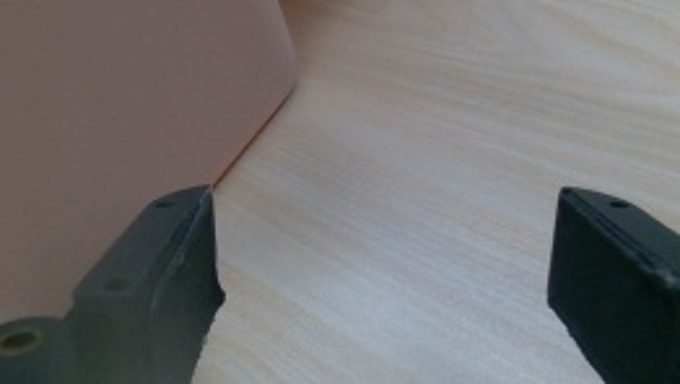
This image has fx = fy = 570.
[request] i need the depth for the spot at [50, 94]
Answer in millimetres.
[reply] Around 140 mm.
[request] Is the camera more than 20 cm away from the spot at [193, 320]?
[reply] No.
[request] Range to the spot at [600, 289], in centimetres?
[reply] Around 8.8 cm.
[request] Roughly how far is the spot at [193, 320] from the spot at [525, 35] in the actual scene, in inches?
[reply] Around 6.9 in.
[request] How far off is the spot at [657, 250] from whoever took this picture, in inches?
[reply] Around 3.1 in.
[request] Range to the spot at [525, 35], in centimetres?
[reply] Around 21.4 cm.
